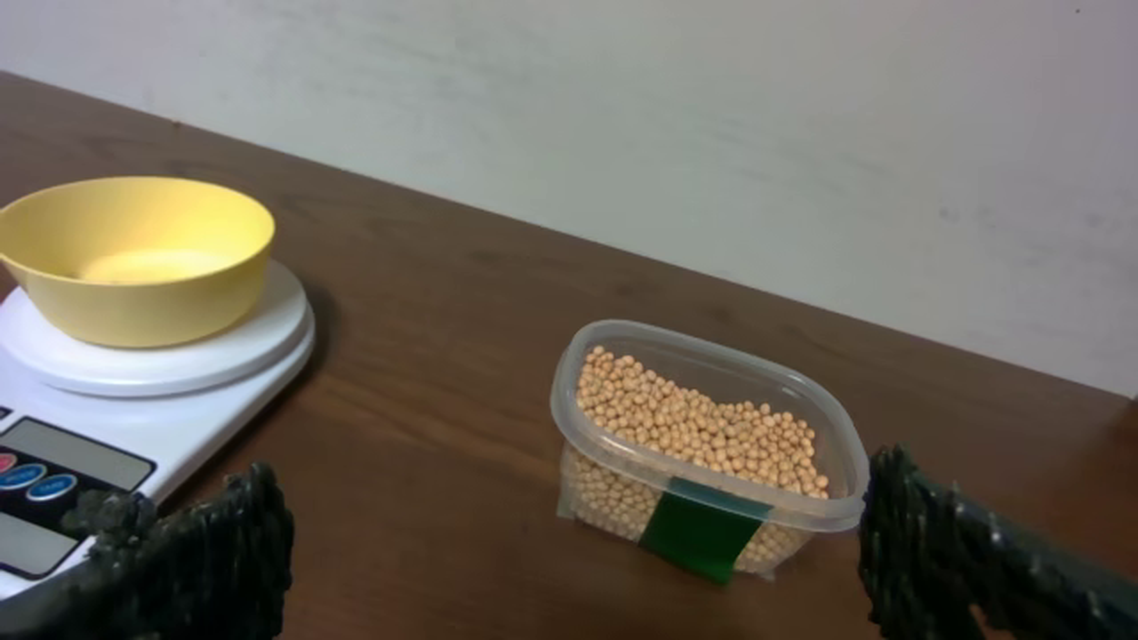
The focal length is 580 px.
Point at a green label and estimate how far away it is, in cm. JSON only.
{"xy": [697, 532], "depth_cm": 27.5}
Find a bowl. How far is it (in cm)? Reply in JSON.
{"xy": [136, 253], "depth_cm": 33.2}
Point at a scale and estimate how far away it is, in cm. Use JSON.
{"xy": [162, 358], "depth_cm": 27.9}
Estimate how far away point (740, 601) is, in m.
0.28
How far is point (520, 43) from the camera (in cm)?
52.9
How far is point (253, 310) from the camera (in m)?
0.33
